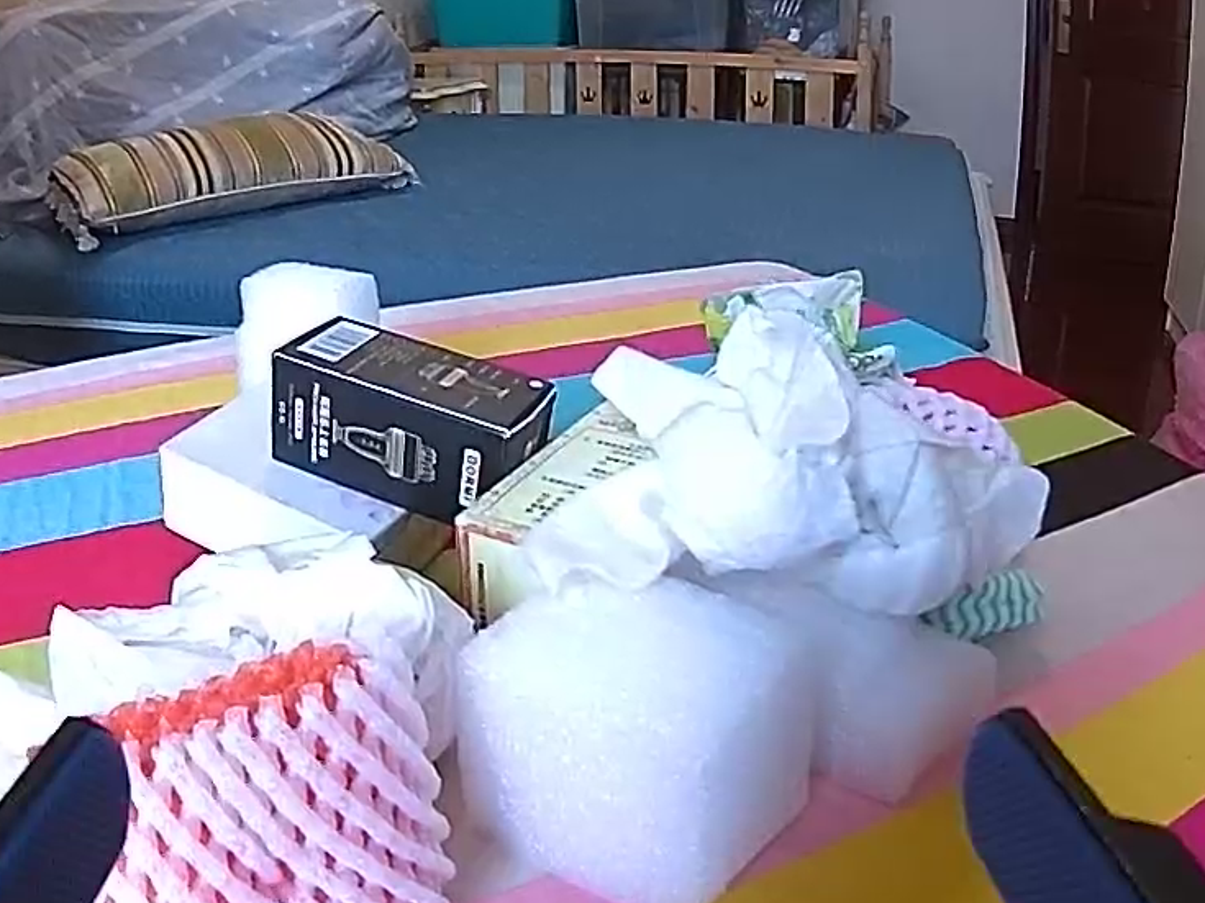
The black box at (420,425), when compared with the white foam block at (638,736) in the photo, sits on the left.
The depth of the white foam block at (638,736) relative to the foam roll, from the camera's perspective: closer.
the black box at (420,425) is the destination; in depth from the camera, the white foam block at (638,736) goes farther
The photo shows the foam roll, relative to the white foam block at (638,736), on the left.
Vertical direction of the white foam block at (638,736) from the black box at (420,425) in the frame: down
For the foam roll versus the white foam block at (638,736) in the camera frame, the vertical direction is up.
